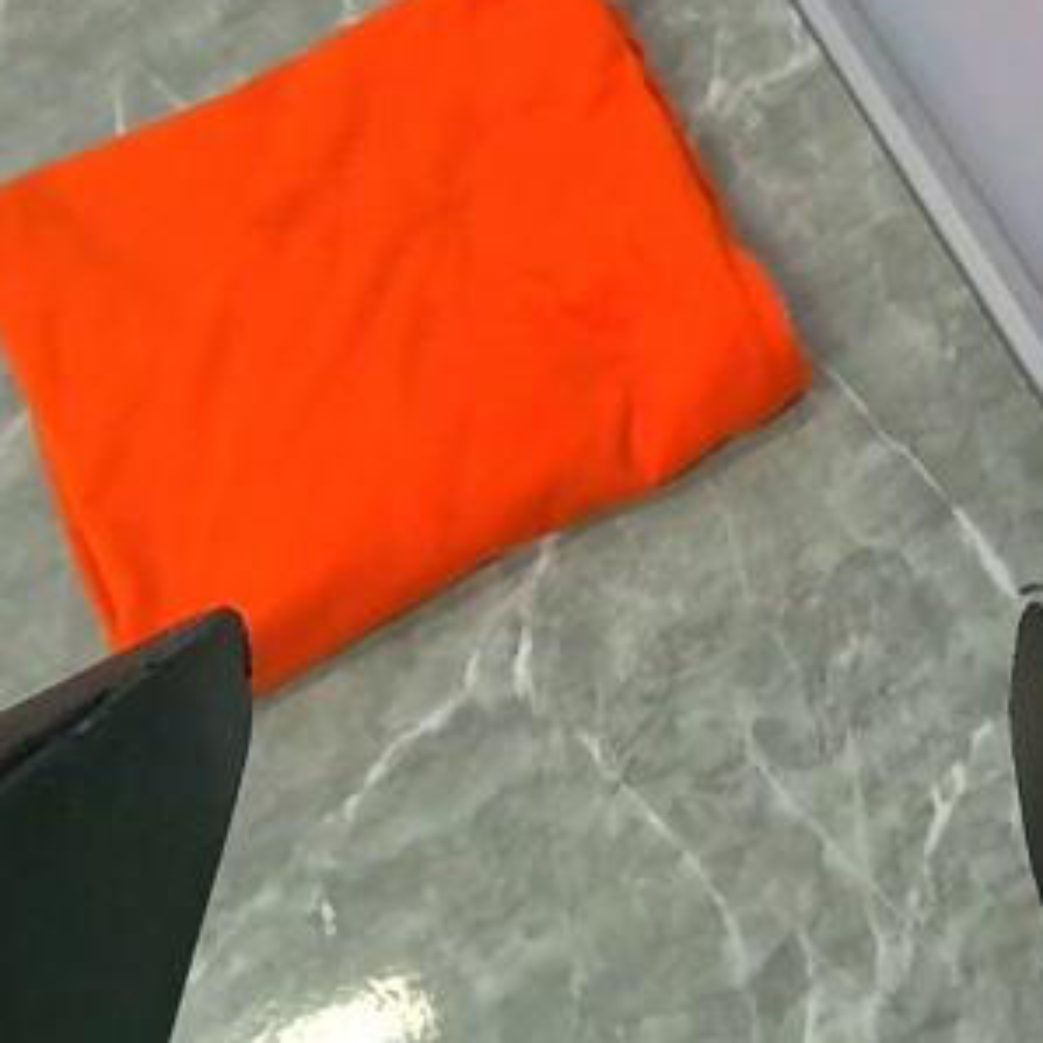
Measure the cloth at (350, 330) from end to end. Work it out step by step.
True size ≈ 22.9 cm
Edges: (50, 476), (699, 162)
Size in the image = √((699 − 50)² + (476 − 162)²) = 721 px
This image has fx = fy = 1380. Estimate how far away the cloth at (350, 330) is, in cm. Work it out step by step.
Distance from the camera = focal length × true size ÷ size in the image = 1380 × 22.9 ÷ 721 = 43.8 cm
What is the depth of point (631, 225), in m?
0.431
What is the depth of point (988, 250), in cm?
45.2
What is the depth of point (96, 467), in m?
0.434
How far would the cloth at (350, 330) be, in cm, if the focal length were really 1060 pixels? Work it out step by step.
Distance from the camera = focal length × true size ÷ size in the image = 1060 × 22.9 ÷ 721 = 33.7 cm
